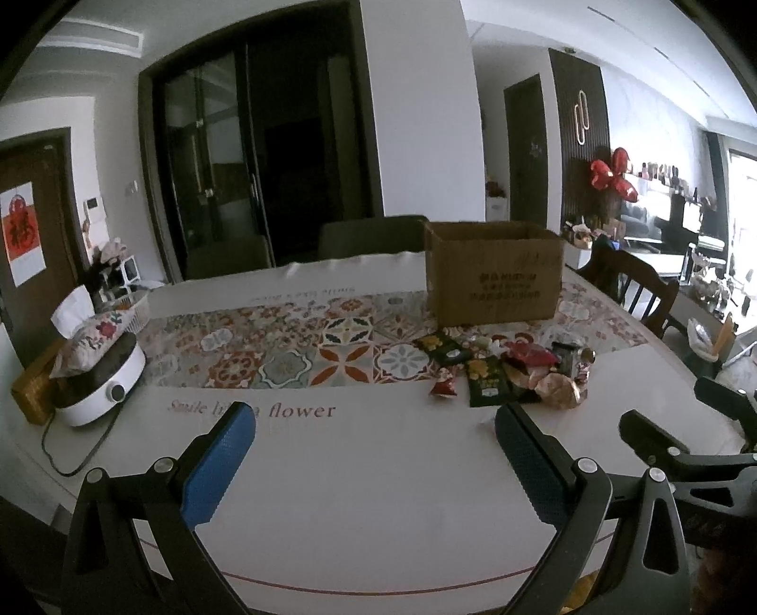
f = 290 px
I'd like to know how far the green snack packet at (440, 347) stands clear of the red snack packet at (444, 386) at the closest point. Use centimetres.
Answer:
0.8
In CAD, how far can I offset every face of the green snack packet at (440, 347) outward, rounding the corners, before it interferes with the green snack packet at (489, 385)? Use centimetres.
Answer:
1.3
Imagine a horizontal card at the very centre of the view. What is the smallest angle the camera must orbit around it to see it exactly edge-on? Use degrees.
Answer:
27
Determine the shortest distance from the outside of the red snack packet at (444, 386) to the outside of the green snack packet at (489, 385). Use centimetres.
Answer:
2.0
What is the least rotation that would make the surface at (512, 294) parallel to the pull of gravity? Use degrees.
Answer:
2
